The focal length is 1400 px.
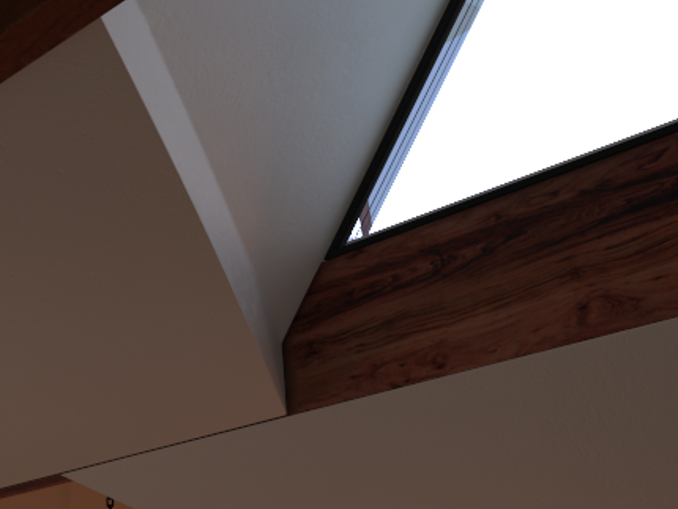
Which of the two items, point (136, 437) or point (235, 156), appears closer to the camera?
point (235, 156)

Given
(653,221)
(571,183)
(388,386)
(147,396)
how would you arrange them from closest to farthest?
(653,221), (571,183), (388,386), (147,396)

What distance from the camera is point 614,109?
288 cm

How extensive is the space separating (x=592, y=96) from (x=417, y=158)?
20.2 inches

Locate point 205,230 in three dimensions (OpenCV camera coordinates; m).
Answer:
(-0.27, -0.05, 2.91)

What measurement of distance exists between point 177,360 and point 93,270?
0.35m

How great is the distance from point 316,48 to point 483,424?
0.89m

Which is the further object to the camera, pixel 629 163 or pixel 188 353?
pixel 188 353

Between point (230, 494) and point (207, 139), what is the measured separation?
1182mm

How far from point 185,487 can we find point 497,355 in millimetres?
1261

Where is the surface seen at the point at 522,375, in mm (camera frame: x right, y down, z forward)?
(387, 255, 2918)

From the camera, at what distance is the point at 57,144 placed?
2.80m

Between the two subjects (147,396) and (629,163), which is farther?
(147,396)

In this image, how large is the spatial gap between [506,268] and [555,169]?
24 cm

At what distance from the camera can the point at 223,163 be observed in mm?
3033

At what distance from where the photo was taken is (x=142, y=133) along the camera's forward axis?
269 cm

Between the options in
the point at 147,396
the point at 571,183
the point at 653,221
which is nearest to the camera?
the point at 653,221

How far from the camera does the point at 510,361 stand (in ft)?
9.58

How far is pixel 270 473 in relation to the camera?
3597 mm

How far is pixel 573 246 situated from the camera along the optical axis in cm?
285

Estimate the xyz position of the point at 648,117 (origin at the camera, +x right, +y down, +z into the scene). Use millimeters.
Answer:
(620, -272, 2811)

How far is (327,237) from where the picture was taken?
11.1 feet

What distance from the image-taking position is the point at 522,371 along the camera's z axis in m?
2.91
